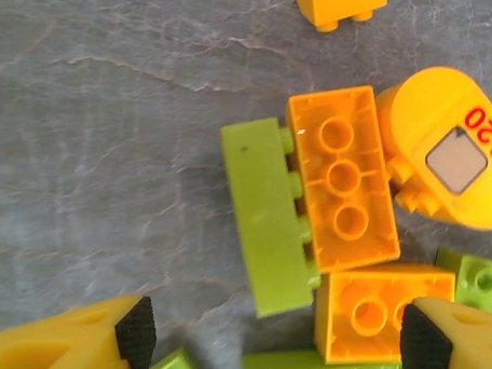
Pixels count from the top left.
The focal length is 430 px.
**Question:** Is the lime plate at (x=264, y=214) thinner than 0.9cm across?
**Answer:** no

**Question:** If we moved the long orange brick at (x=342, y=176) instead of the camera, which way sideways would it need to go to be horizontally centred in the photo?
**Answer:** left

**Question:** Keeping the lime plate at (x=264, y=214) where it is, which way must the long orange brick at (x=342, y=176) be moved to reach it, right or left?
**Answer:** left

